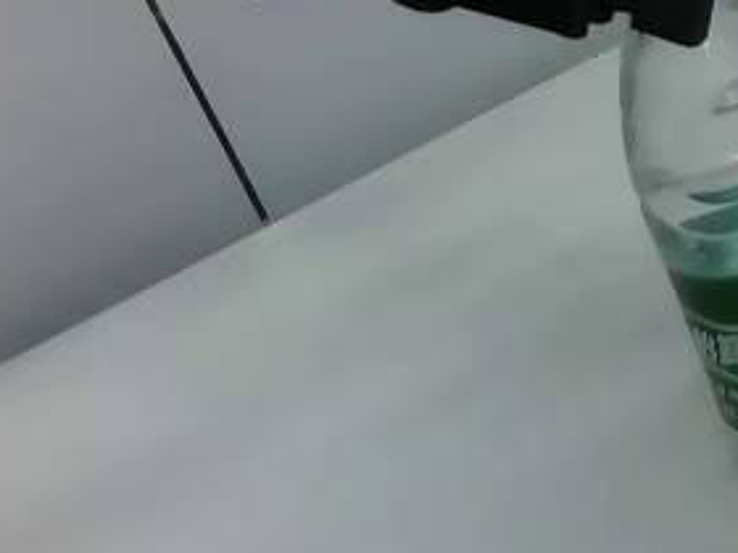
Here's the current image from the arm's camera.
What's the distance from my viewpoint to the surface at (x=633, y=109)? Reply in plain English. The camera is 40.7 centimeters from the surface at (x=633, y=109).
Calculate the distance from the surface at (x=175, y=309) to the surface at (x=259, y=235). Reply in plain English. I'd say 7.0 centimeters.
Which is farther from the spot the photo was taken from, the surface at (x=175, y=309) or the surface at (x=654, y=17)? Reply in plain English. That would be the surface at (x=175, y=309).
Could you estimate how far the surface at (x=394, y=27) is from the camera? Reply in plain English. Somewhere near 87.0 centimeters.
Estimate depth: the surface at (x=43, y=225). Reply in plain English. 85.7 centimeters, roughly.
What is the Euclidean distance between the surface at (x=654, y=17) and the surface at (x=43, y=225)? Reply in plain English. Estimated: 53.6 centimeters.
